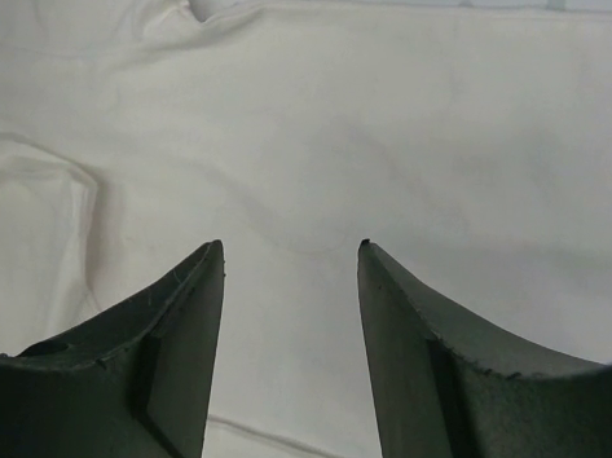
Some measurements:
the white cloth at column 509, row 148 along-axis offset from the fingertips = 2.6 inches
the white cloth at column 509, row 148 lateral offset from the jaws = right by 3.5 inches
